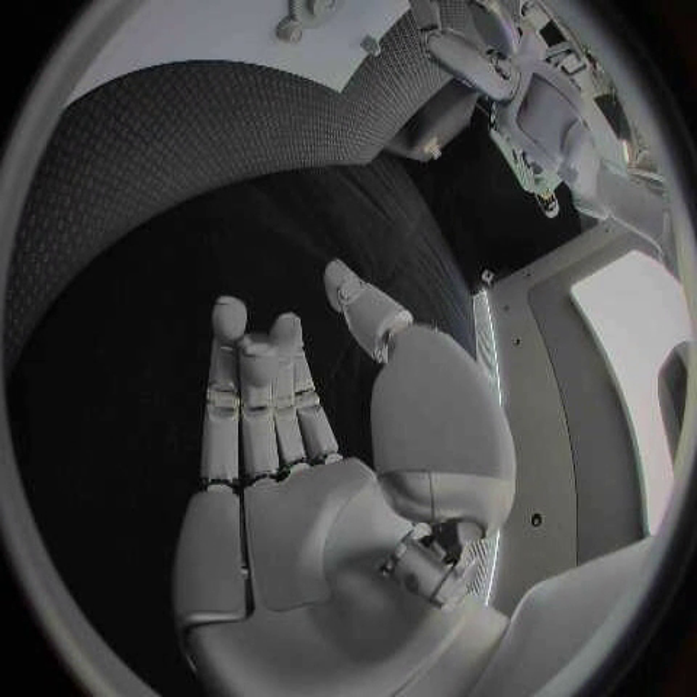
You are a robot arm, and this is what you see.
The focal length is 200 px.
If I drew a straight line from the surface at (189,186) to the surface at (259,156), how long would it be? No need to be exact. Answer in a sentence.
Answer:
The straight-line distance between the surface at (189,186) and the surface at (259,156) is 11 centimetres.
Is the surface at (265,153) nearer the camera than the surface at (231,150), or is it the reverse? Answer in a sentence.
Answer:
Comparing the surface at (265,153) and the surface at (231,150), the smaller distance from the camera belongs to the surface at (231,150).
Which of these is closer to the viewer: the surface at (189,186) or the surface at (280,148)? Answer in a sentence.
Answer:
Of the surface at (189,186) and the surface at (280,148), nearest the camera position is the surface at (189,186).
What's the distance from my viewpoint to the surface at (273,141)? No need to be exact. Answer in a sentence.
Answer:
The z-distance from the camera to the surface at (273,141) is 22 centimetres.
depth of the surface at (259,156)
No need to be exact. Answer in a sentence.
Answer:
Measured from the camera, the surface at (259,156) is 23 centimetres away.
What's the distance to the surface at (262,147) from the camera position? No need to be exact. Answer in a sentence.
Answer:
The depth of the surface at (262,147) is 22 centimetres.
